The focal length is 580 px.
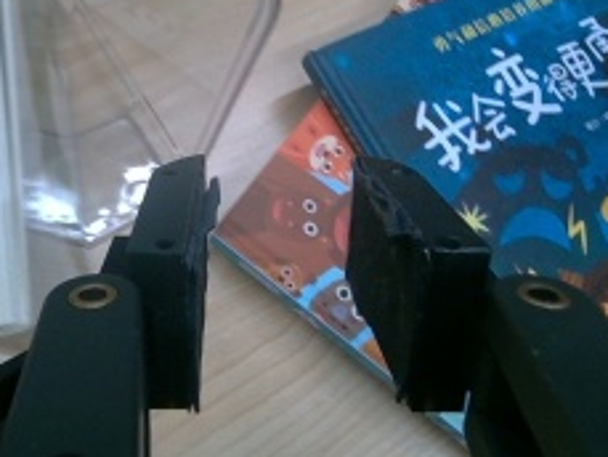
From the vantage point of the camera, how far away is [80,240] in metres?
0.228

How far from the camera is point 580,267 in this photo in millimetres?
270

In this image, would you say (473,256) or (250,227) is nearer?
(473,256)

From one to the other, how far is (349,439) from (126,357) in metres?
0.202

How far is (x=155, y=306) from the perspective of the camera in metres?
0.077

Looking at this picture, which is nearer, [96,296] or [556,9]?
[96,296]

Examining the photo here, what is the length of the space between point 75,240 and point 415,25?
0.612 feet

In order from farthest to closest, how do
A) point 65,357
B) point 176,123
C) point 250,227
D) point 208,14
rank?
point 176,123 > point 250,227 > point 208,14 > point 65,357

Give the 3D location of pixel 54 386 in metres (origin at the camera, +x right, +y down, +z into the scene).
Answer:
(-0.025, 0.016, 0.056)

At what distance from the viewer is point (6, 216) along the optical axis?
0.315 ft

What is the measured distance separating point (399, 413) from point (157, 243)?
7.95 inches

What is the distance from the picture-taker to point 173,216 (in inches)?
3.35

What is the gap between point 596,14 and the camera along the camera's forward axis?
1.056 ft

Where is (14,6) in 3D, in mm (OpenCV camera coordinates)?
(-60, -46, 111)

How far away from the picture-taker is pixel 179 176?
99 mm

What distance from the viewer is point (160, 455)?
0.219m

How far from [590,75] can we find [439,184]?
114 millimetres
